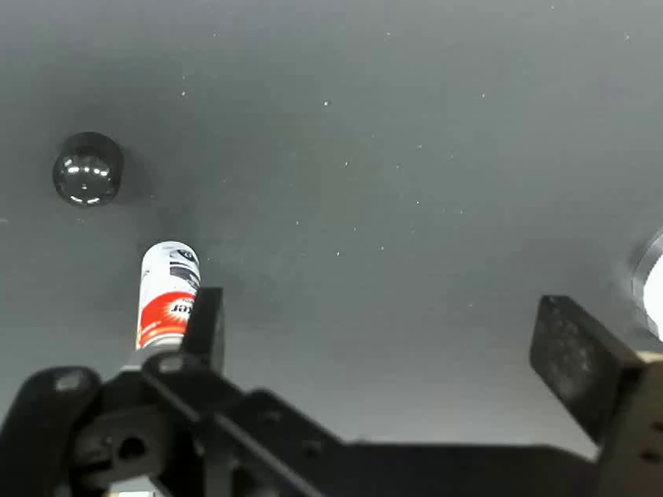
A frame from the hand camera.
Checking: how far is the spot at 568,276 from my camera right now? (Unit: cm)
About 67.0 cm from the camera.
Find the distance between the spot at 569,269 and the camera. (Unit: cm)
Roughly 66.5 cm from the viewpoint.
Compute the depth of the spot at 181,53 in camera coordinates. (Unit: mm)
447 mm, roughly.
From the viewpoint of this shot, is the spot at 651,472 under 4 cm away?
No
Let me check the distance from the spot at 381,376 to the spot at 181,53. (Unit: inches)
Around 16.5 in, point to point.
